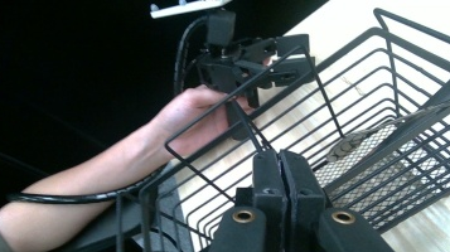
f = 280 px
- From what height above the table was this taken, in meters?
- 0.250 m
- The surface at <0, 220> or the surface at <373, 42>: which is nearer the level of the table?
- the surface at <373, 42>
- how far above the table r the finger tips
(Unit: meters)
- 0.162 m
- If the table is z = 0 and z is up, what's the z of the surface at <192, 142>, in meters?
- 0.045 m
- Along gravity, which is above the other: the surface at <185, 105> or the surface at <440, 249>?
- the surface at <185, 105>
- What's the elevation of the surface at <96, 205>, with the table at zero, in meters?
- 0.061 m
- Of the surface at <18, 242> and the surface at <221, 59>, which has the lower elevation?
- the surface at <18, 242>
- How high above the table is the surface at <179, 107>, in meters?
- 0.093 m
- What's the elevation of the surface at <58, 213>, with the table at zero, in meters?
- 0.081 m
